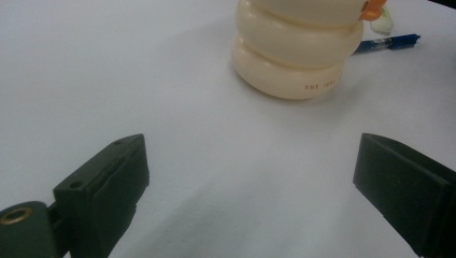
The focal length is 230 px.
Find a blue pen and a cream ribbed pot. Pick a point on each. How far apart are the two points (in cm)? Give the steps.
Blue pen: at (388, 44), depth: about 28.4 cm
Cream ribbed pot: at (293, 51), depth: about 16.4 cm
Offset in the image plane: about 15.9 cm
Depth offset = 28.4 - 16.4 = 12.0 cm
Total distance = sqrt(offset in the image plane^2 + depth offset^2) = sqrt(15.9^2 + 12.0^2) = 19.9 cm
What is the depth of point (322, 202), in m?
0.146
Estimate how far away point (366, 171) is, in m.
0.086
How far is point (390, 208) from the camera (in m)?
0.076
